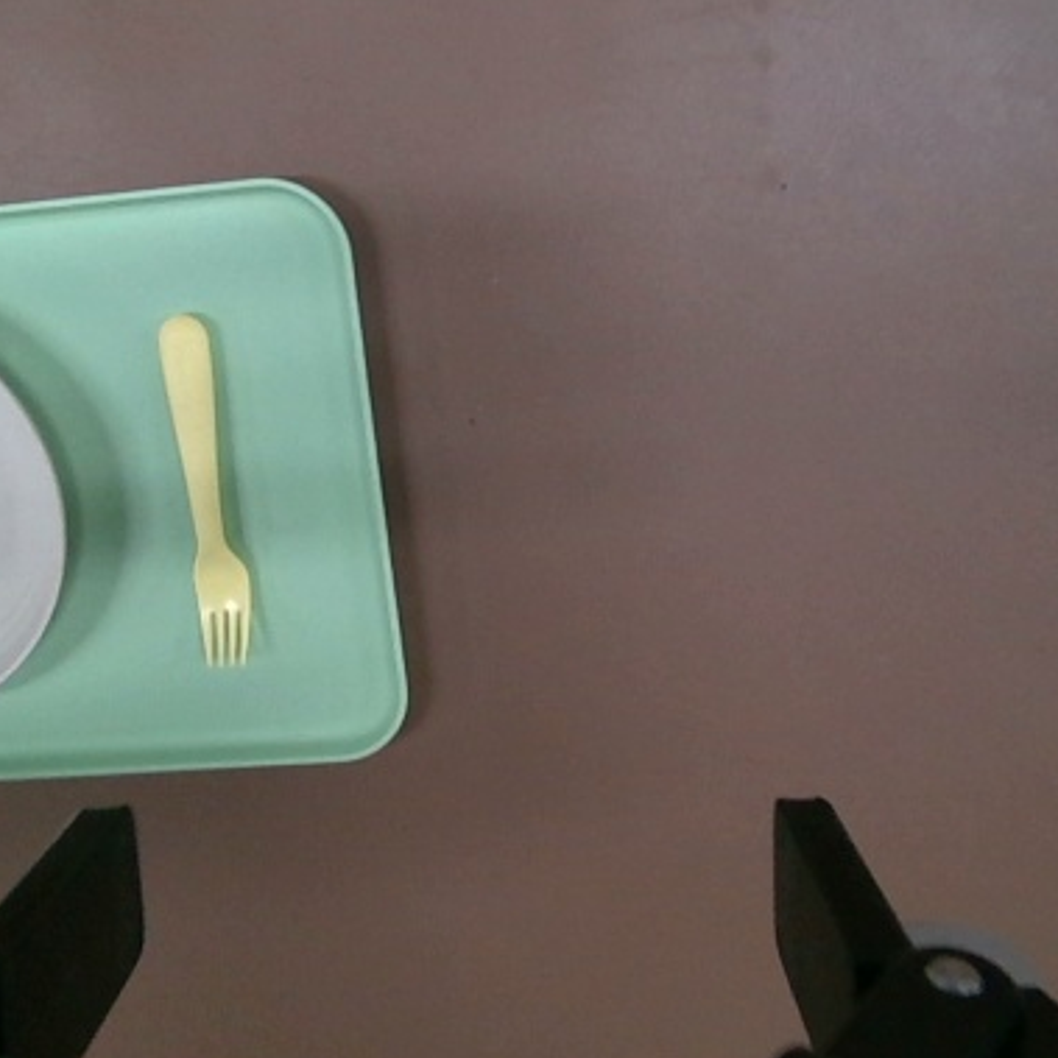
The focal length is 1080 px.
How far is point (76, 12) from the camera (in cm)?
43.9
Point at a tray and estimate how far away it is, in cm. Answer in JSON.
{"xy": [60, 291], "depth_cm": 46.5}
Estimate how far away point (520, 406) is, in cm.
46.8
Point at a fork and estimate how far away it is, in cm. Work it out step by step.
Pixel: (221, 579)
Opposite edges: (183, 315), (234, 666)
Apparent size = sqrt((234 - 183)**2 + (666 - 315)**2) = 355 px
Actual size ~ 16.3 cm
Distance from the camera = focal length * actual size / apparent size = 1080 * 16.3 / 355 = 49.6 cm
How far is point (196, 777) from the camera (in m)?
0.519
